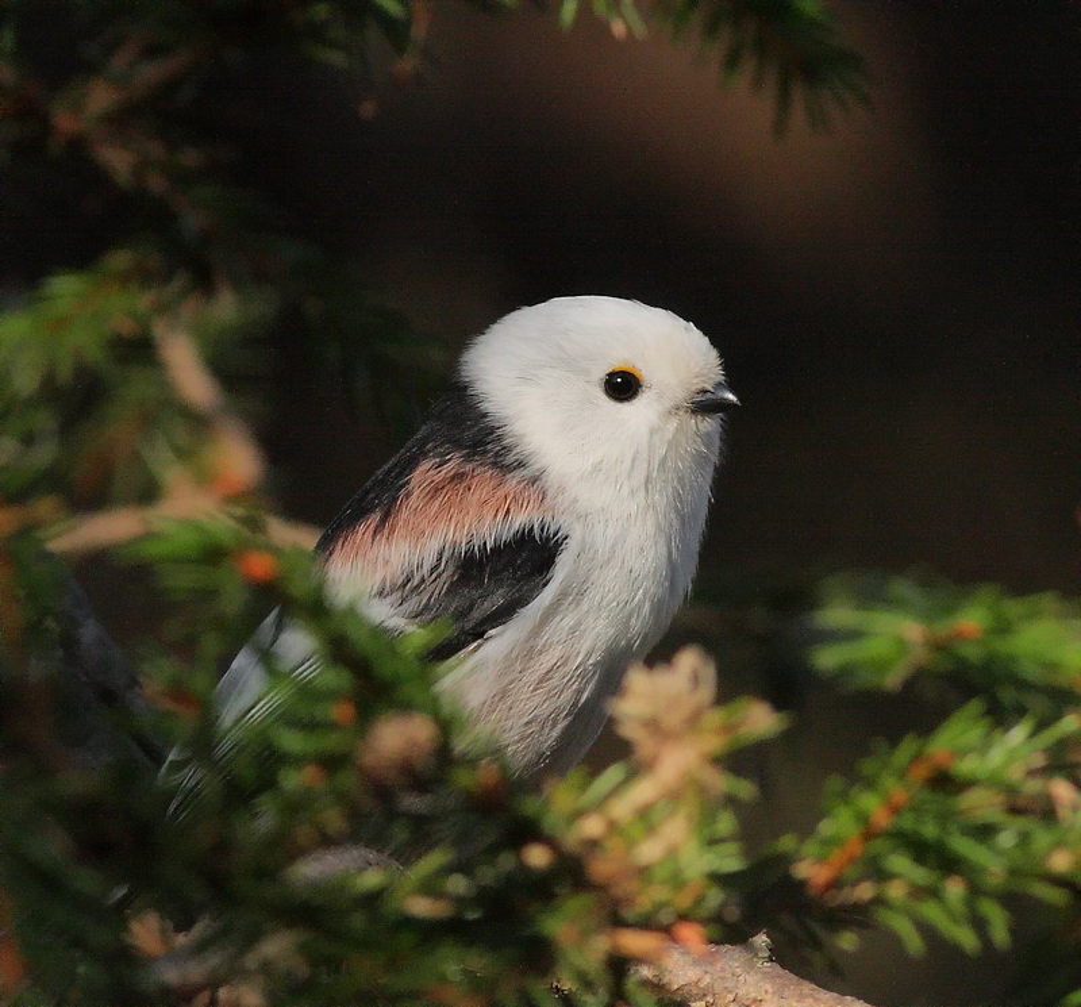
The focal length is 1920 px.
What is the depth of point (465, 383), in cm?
19.7
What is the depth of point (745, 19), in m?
0.17
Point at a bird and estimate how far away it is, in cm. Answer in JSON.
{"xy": [530, 523], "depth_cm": 17.8}
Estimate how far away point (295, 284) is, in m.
0.19
